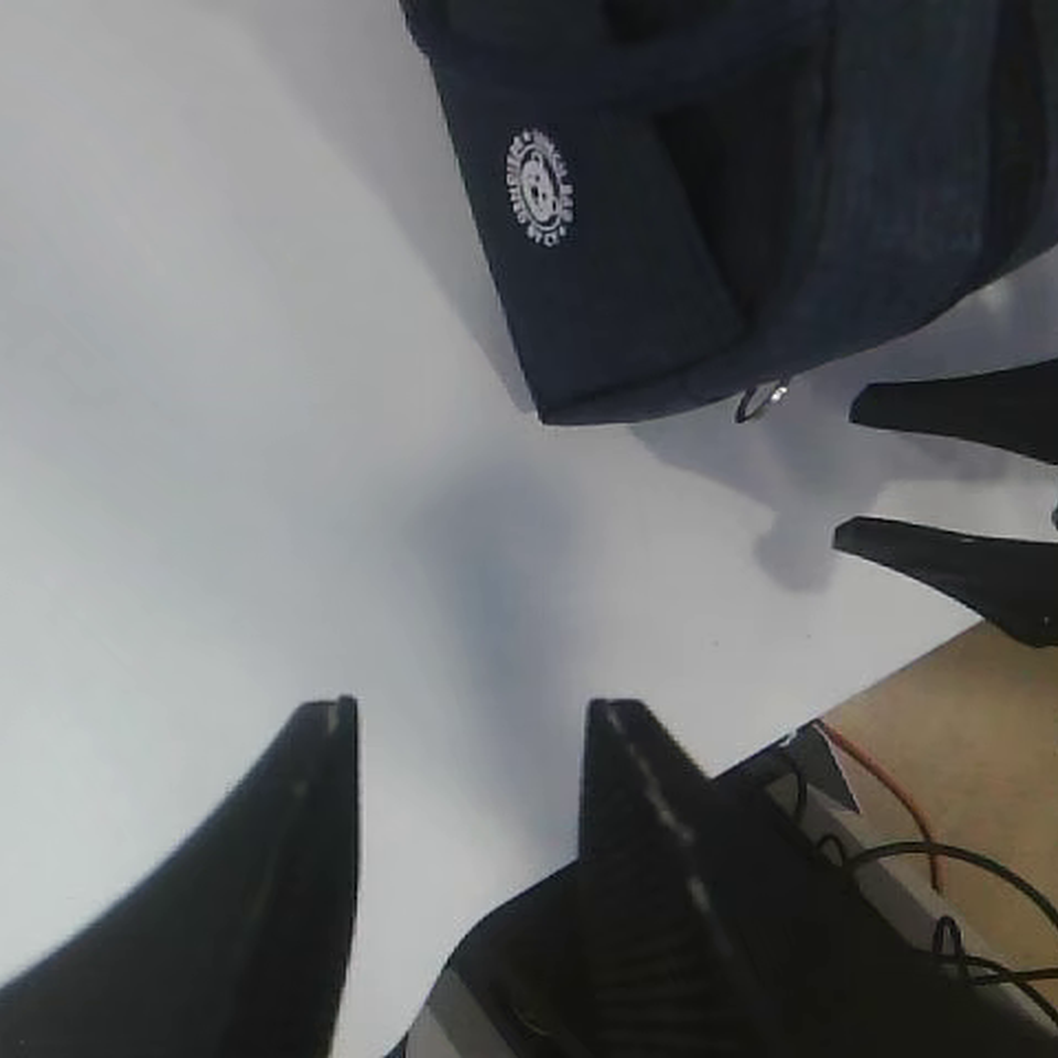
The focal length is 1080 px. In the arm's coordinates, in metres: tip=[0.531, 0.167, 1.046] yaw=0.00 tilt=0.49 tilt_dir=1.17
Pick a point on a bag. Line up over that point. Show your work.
Bag: pixel (741, 179)
Going straight down, the gripper lands at: (313, 657)
Gap right in the picture ≈ 0.086 m
Gap up in the picture ≈ 0.120 m
Picture right, in the arm's axes = (cos(yaw), sin(yaw)) = (cos(0.00), sin(0.00)) = (1.000, 0.000)
Picture up, in the arm's axes = (-sin(yaw), cos(yaw)) = (0.000, 1.000)
Move = gap right × picture right + gap up × picture up = 0.086 × (1.000, 0.000) + 0.120 × (0.000, 1.000) = (0.086, 0.120) m
Goal = tip + move = (0.531, 0.167) + (0.086, 0.120) = (0.617, 0.287) m
Length of the move = √(0.086² + 0.120²) = 0.148 m
Already lined up (within 0.02 m)? 0.148 ≥ 0.02, so no
